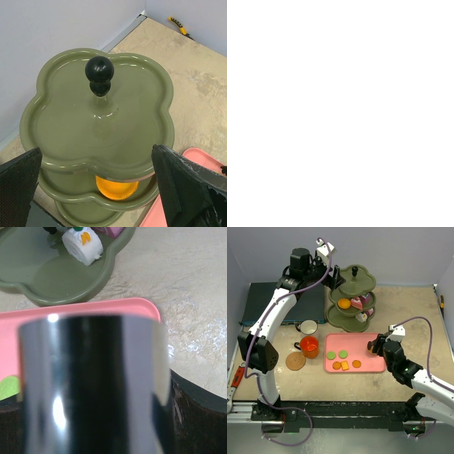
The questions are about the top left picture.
<question>How far should the jaws open to grab the shiny black knob at (100, 70) in centimetres? Digits only.</question>
<answer>2.6</answer>
<question>What's the distance to the shiny black knob at (100, 70) from the camera position in centimetres? Digits only.</question>
<answer>19.8</answer>
